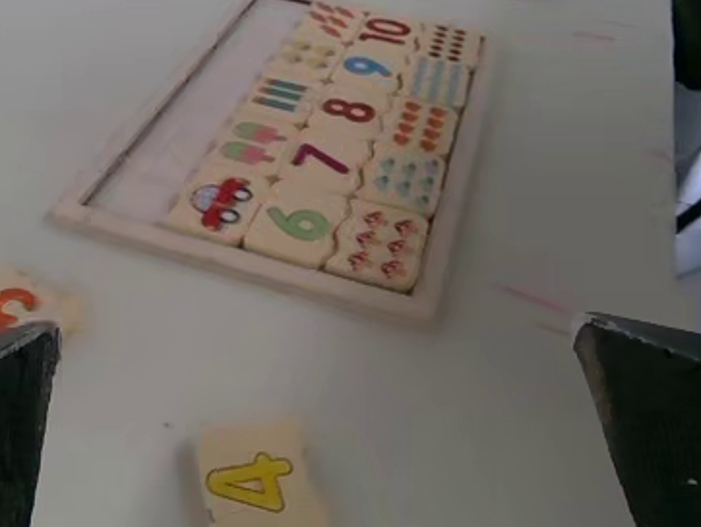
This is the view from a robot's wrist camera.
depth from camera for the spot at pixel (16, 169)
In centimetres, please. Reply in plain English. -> The spot at pixel (16, 169) sits about 26.0cm away.
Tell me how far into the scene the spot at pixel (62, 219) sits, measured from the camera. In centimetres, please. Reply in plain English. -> 24.4cm.
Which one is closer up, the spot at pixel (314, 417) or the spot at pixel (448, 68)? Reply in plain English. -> The spot at pixel (314, 417), it seems.
